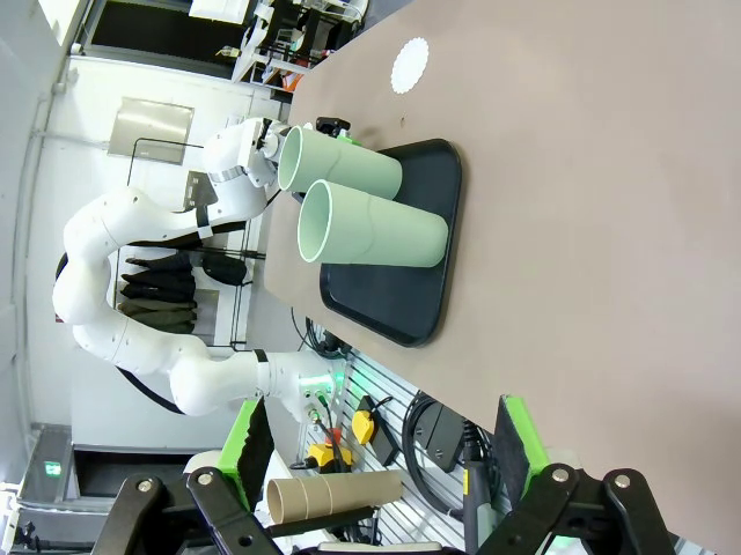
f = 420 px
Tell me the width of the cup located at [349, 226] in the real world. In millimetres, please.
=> I'd put it at 72 millimeters.
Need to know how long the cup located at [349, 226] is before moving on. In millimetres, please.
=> I'd say 170 millimeters.
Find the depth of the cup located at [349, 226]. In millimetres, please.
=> Estimated at 405 millimeters.
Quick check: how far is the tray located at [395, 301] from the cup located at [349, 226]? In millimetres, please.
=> Best guess: 189 millimeters.
